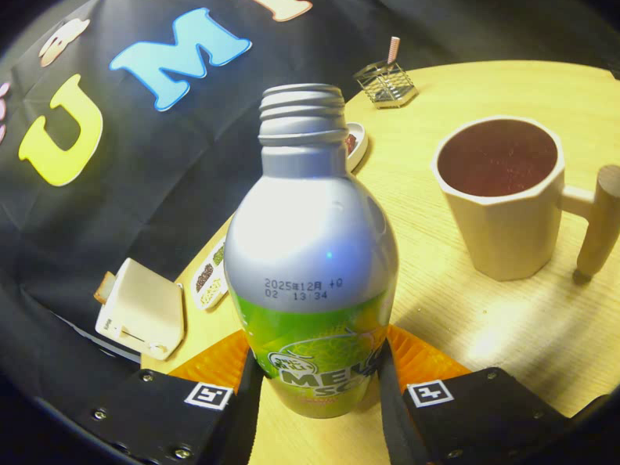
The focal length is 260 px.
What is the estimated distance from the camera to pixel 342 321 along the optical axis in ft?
0.26

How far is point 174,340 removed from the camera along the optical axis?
37.1cm

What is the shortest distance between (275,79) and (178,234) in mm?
545

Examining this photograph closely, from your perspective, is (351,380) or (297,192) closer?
(297,192)

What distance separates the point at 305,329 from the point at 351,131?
1.458ft

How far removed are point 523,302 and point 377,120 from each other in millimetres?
448

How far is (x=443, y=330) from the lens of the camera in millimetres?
167

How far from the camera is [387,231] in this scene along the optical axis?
0.08m

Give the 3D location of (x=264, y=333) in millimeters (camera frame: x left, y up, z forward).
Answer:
(17, -42, 86)

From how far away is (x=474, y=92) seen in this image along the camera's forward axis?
316mm

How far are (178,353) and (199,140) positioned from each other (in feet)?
1.80

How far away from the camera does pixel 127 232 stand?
21.76 inches

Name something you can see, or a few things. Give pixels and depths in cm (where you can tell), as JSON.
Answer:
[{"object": "silver bottle", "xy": [311, 246], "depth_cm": 7.2}, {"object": "round wooden table", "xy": [517, 332], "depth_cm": 12.4}, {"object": "wire holder", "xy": [386, 83]}, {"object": "patterned packet", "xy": [209, 276], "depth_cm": 45.7}, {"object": "beige faceted cup", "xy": [505, 202]}, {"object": "wooden peg handle", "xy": [604, 219]}]

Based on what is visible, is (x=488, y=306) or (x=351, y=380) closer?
(x=351, y=380)

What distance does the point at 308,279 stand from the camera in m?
0.07

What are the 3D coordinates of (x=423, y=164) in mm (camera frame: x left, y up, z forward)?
(-142, 98, 291)

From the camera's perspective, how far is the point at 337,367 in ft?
0.30

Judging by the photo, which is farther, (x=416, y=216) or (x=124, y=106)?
(x=124, y=106)
